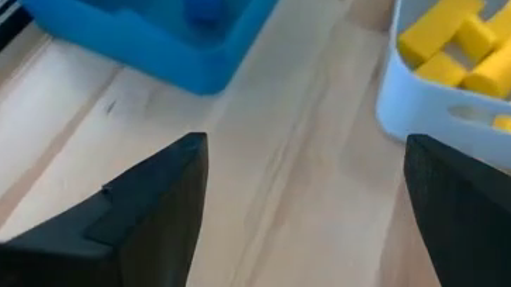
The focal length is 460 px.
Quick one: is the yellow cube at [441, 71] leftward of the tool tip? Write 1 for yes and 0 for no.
0

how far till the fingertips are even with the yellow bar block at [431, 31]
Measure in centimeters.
25.9 cm

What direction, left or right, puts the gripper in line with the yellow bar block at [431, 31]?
right

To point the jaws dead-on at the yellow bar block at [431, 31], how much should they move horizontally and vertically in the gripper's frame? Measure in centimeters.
11.5 cm right, 3.5 cm down

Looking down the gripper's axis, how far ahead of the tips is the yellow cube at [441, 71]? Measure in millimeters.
228 mm

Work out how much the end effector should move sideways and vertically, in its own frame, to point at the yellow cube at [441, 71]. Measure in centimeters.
11.5 cm right, 5.7 cm down

